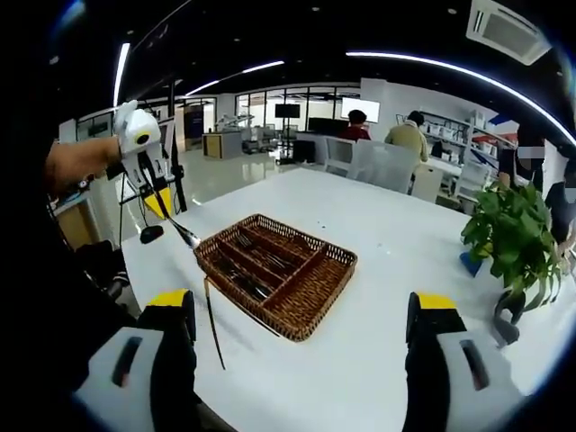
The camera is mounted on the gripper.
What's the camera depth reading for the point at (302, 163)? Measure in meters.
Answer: 4.78 m.
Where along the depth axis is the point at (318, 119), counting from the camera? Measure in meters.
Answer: 5.05 m.
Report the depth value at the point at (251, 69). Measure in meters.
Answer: 3.92 m.
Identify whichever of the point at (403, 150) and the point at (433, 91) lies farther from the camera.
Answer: The point at (433, 91).
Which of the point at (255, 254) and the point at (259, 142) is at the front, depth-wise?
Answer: The point at (255, 254).
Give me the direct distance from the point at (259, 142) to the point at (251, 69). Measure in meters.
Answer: 2.49 m.
